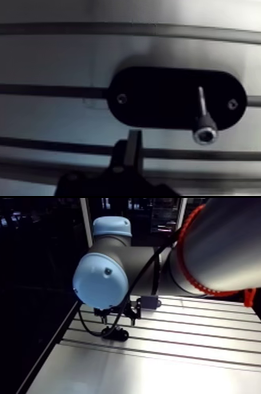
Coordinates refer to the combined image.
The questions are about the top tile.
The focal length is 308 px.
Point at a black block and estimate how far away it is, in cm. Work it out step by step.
Position in the image: (159, 98)
Endpoints: (105, 96), (247, 104)
Size in pixels = sqrt((247 - 105)^2 + (104 - 96)^2) = 142 px
Actual size: about 10.6 cm
Distance = focal length * actual size / size in pixels = 308 * 10.6 / 142 = 23.0 cm
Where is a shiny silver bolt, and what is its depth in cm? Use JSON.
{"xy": [203, 122], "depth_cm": 18.8}
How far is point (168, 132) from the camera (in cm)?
24.3
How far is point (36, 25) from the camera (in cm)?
21.7
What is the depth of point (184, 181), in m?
0.261
